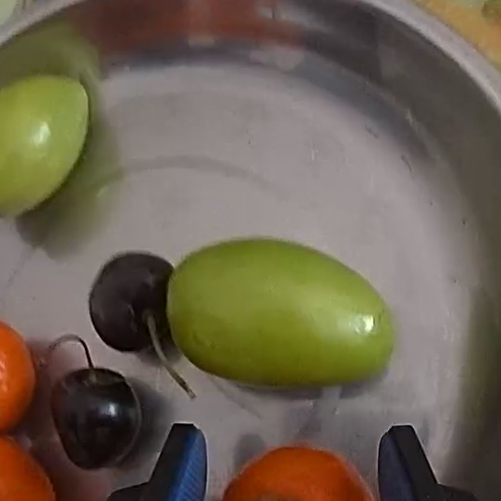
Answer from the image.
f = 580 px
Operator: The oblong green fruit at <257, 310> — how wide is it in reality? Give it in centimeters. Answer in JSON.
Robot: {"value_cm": 3}
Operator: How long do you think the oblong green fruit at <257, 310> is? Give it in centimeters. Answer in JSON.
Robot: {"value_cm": 5}
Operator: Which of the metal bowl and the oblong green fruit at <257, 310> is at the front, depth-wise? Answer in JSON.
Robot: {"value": "oblong green fruit"}
